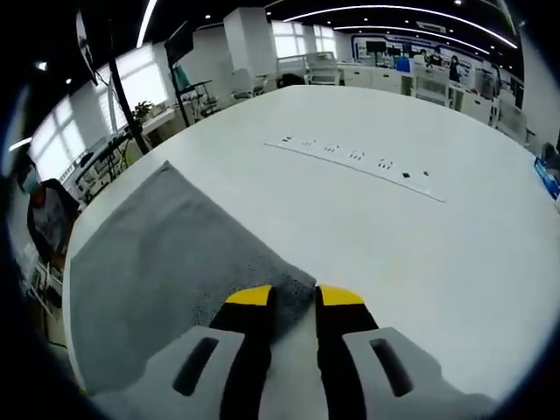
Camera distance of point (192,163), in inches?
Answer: Around 12.8in
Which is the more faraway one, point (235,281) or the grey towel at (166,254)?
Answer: The grey towel at (166,254)
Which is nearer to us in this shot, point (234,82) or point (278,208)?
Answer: Point (278,208)
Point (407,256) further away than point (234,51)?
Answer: Nope
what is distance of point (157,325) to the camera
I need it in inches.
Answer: Around 4.0in
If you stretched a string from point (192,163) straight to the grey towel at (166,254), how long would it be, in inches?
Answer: Around 8.7in
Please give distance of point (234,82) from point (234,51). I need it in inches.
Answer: Around 47.3in
